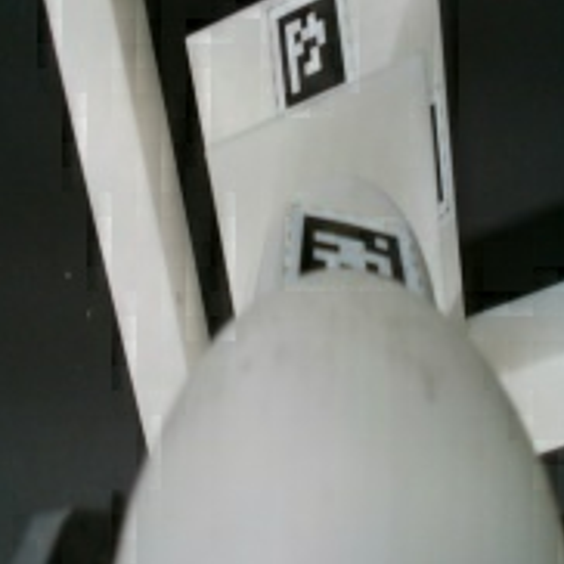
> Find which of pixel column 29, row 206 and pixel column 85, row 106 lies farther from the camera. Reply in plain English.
Out of pixel column 29, row 206 and pixel column 85, row 106, the one further from the camera is pixel column 29, row 206.
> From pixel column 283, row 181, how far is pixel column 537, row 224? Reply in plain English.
The distance from pixel column 283, row 181 to pixel column 537, row 224 is 11.4cm.
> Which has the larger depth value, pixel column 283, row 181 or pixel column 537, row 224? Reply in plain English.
Between pixel column 537, row 224 and pixel column 283, row 181, the one that lies farther from the camera is pixel column 537, row 224.
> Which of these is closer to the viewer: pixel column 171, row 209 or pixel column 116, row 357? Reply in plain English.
Looking at pixel column 171, row 209 and pixel column 116, row 357, the camera sits closer to pixel column 171, row 209.
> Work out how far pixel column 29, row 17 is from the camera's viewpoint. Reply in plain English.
The camera sees pixel column 29, row 17 at a depth of 18.3cm.
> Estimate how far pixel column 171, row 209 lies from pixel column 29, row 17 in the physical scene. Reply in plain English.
The 3D distance between pixel column 29, row 17 and pixel column 171, row 209 comes to 7.1cm.
